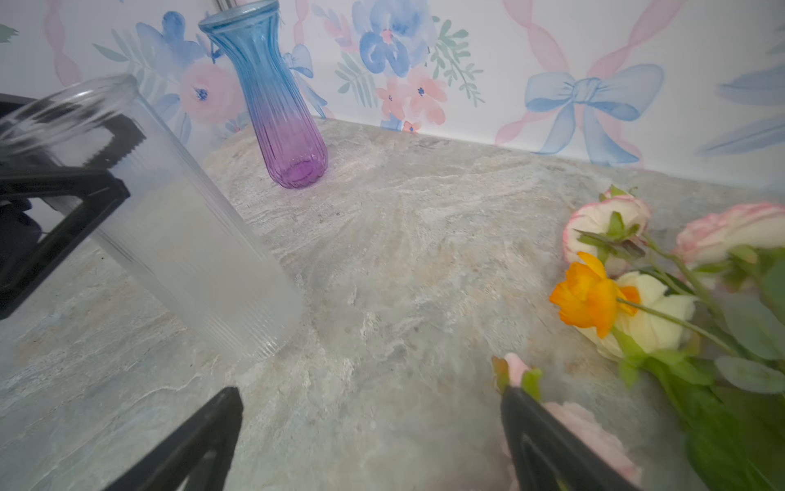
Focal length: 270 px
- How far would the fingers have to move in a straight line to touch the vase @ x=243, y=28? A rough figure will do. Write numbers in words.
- Thirty-nine centimetres.
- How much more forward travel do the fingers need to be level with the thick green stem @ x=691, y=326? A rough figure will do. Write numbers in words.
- Nine centimetres.
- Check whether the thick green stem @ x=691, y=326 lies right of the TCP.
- Yes.
